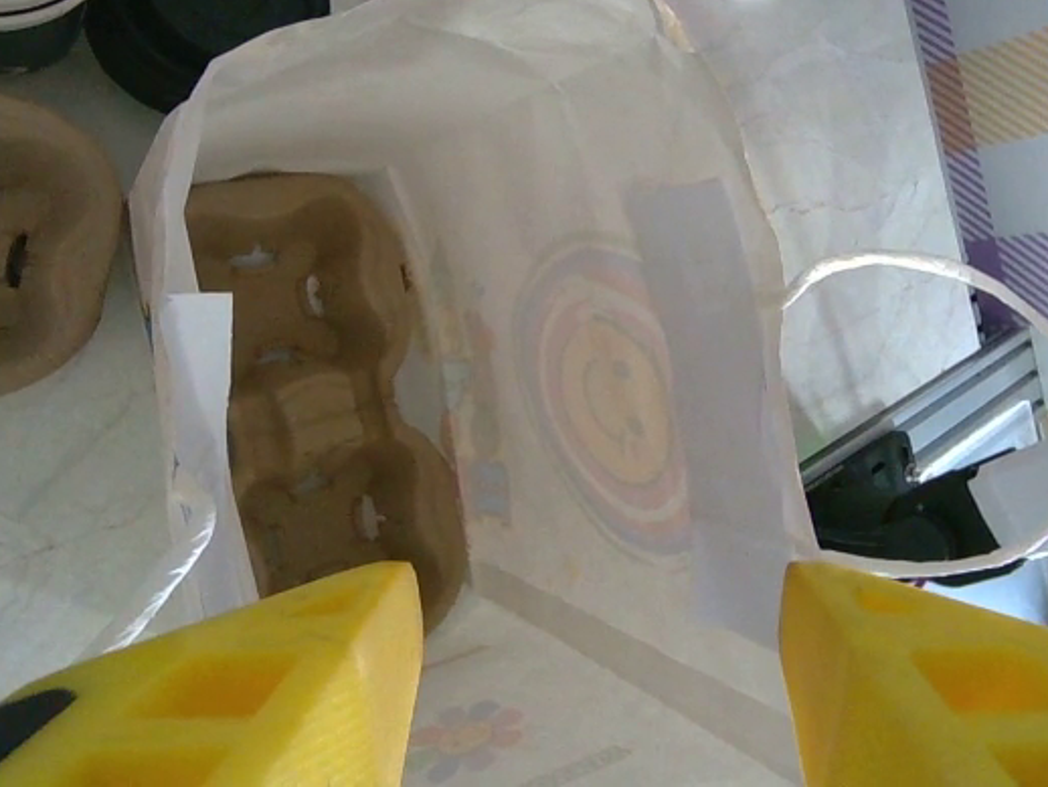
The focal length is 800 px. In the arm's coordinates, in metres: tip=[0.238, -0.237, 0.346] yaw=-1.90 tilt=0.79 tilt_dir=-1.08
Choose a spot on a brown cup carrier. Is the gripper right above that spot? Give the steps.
Brown cup carrier: pixel (41, 201)
Where the gripper would land: (191, 437)
Error right in the picture ≈ -0.062 m
Error up in the picture ≈ 0.094 m
Picture right, in the arm's axes = (cos(yaw), sin(yaw)) = (cos(-1.90), sin(-1.90)) = (-0.323, -0.946)
Picture up, in the arm's axes = (-sin(yaw), cos(yaw)) = (0.946, -0.323)
Move = error right × picture right + error up × picture up = -0.062 × (-0.323, -0.946) + 0.094 × (0.946, -0.323) = (0.109, 0.028) m
New position = tip + move = (0.238, -0.237) + (0.109, 0.028) = (0.347, -0.209) m
Length of the move = √(0.109² + 0.028²) = 0.113 m
Lined up (within 0.02 m)? 0.113 ≥ 0.02, so no
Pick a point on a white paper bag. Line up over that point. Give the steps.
White paper bag: pixel (549, 150)
Where the gripper would land: (191, 437)
Error right in the picture ≈ 0.074 m
Error up in the picture ≈ 0.098 m
Picture right, in the arm's axes = (cos(yaw), sin(yaw)) = (cos(-1.90), sin(-1.90)) = (-0.323, -0.946)
Picture up, in the arm's axes = (-sin(yaw), cos(yaw)) = (0.946, -0.323)
Move = error right × picture right + error up × picture up = 0.074 × (-0.323, -0.946) + 0.098 × (0.946, -0.323) = (0.069, -0.102) m
New position = tip + move = (0.238, -0.237) + (0.069, -0.102) = (0.307, -0.339) m
Length of the move = √(0.069² + (-0.102)²) = 0.123 m
Already lined up (within 0.02 m)? 0.123 ≥ 0.02, so no
